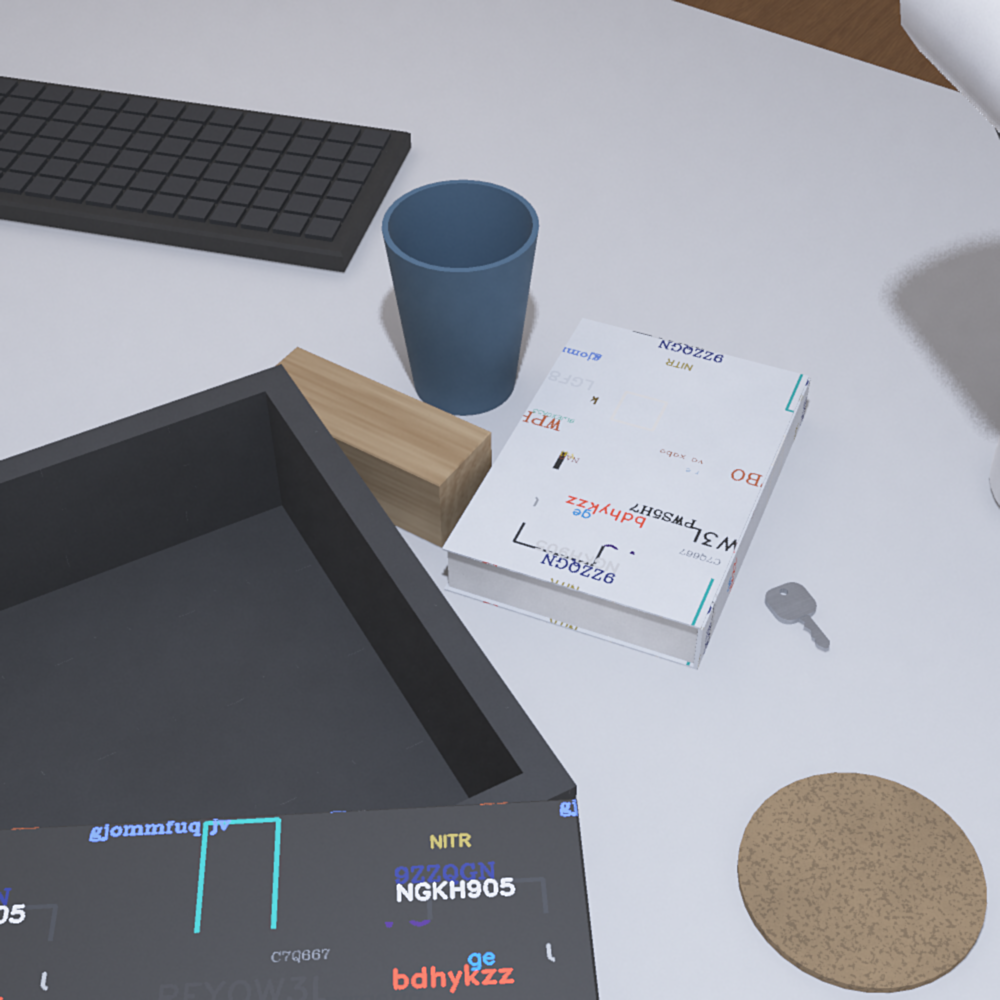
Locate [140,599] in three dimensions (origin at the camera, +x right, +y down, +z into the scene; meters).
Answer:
(-0.161, 0.045, 0.706)

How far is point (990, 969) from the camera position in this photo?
580 millimetres

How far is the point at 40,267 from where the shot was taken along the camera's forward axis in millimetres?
885

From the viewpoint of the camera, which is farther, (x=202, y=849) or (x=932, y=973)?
(x=932, y=973)

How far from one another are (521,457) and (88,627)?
0.210 metres

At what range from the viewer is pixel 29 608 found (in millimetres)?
703

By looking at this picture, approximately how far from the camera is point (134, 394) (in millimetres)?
809

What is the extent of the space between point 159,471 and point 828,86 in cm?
54.9

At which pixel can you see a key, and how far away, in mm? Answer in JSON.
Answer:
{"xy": [796, 610], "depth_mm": 699}

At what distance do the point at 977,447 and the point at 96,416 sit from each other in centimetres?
44.1

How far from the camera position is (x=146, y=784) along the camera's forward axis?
636mm

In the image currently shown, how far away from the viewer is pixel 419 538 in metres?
0.736

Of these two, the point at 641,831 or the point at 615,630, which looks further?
the point at 615,630

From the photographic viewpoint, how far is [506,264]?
2.375 feet

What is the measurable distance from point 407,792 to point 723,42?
2.068 feet

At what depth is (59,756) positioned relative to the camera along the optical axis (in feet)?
2.119

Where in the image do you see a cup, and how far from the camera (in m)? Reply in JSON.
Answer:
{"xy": [462, 304], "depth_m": 0.734}

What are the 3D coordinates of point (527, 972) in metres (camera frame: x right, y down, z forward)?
(0.006, 0.104, 0.346)

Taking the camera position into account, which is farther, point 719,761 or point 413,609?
point 719,761
